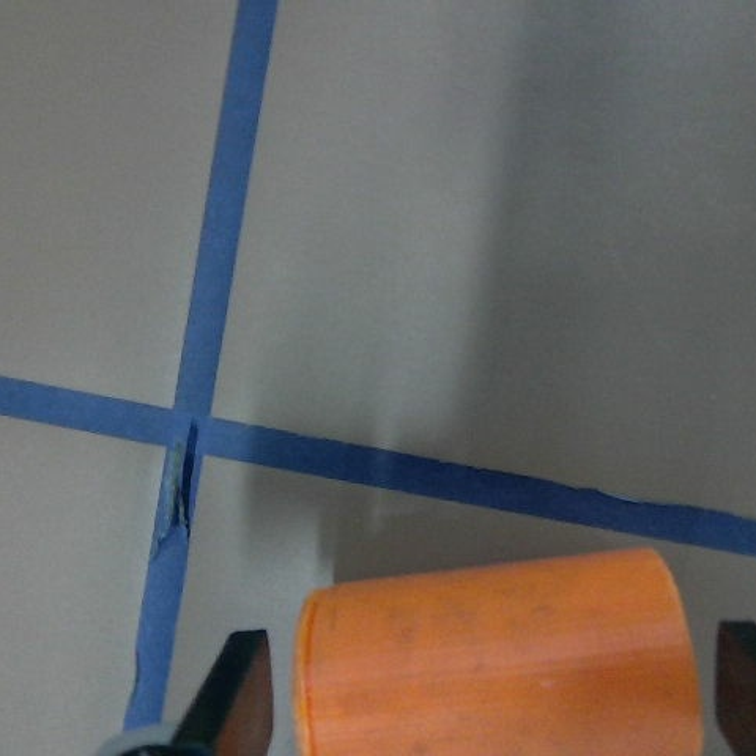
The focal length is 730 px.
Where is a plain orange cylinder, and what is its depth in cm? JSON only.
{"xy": [561, 657], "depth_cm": 14.3}
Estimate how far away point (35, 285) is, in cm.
18.9
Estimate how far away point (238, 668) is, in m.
0.13
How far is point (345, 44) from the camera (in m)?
0.18
